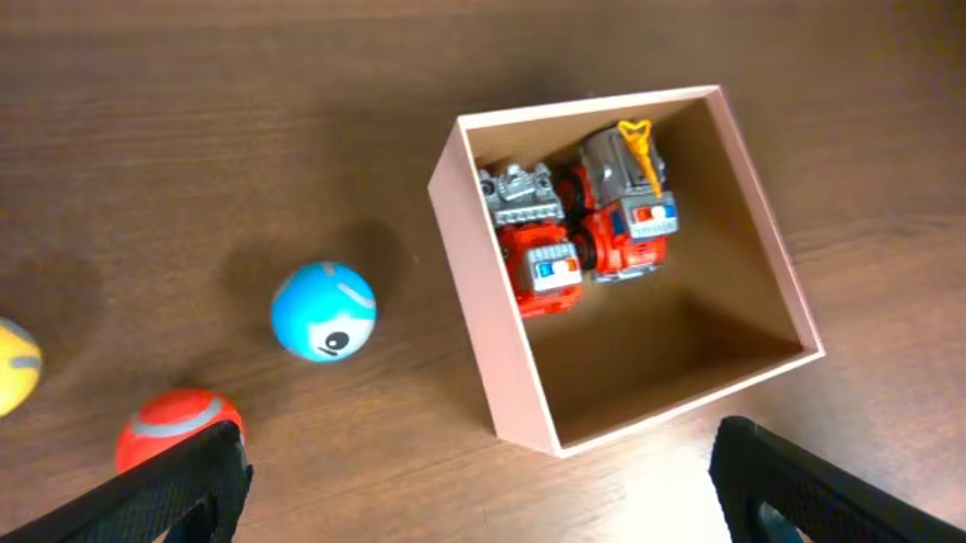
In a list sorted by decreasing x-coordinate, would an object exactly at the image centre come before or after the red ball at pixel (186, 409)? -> Before
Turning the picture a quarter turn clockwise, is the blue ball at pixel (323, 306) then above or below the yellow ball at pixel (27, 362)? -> Below
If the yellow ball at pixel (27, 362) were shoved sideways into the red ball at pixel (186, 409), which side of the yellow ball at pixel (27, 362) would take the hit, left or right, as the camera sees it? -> Right
